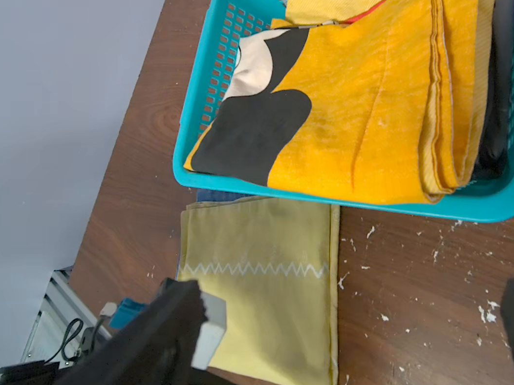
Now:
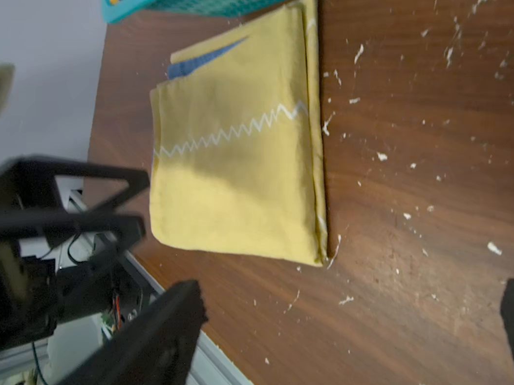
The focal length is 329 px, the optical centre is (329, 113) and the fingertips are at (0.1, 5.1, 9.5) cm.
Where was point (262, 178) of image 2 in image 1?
[284, 315]
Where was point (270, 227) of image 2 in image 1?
[289, 359]
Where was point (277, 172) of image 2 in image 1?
[299, 314]
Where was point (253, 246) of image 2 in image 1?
[270, 373]
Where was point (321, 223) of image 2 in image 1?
[334, 363]
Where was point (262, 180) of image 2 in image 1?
[283, 316]
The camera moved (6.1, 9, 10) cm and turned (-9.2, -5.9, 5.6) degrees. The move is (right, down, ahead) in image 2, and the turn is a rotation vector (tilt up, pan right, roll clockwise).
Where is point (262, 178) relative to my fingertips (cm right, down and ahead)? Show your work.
Same point in image 1: (284, 315)
Lens distortion: small
Without the rotation = (284, 315) rotated by (9.2, 5.9, -5.6) degrees = (336, 249)
Parallax in x = 336 - 262 = 74 px
Pixels from centre = 336 - 329 = 7 px
Depth = (focal length · move right - pixels from centre · move ahead) / parallax = (329 · 6.1 - 7 · 10) / 74 = (2006.9 - 70) / 74 = 1936.9 / 74 = 26.2 cm
Right of the camera ≈ -5.3 cm
Down from the camera ≈ 4.8 cm
Offset = (right, down, depth) - fingertips = (-5.3, 4.8, 26.2) - (0.1, 5.1, 9.5) = (-5.4, -0.3, 16.7) cm
If I closed now, would that point be between the fingertips? no
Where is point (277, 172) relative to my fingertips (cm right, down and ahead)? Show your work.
Same point in image 1: (299, 314)
Lens distortion: small, but non-square pixels can throw off triangulation
Depth by eye ≈ 25.9 cm
Right of the camera ≈ -4.1 cm
Down from the camera ≈ 4.3 cm
Offset = (right, down, depth) - fingertips = (-4.1, 4.3, 25.9) - (0.1, 5.1, 9.5) = (-4.2, -0.8, 16.4) cm
If I closed now, would that point be between the fingertips? no
